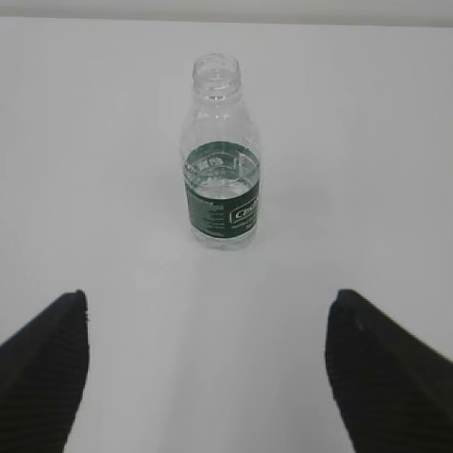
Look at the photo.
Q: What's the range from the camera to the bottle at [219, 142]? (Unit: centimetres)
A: 30.8 centimetres
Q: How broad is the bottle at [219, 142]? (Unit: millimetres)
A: 55 millimetres
